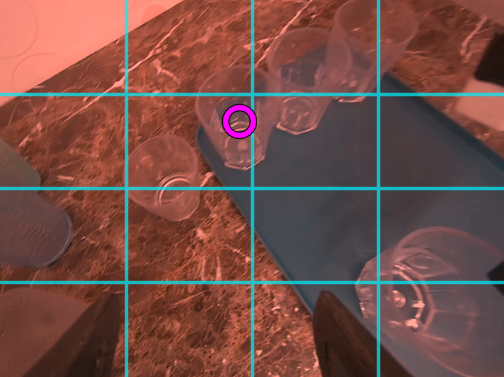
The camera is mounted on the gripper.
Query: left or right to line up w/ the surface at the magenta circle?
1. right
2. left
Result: 1
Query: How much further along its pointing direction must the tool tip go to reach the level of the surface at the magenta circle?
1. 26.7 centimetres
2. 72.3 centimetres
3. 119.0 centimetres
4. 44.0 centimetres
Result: 1
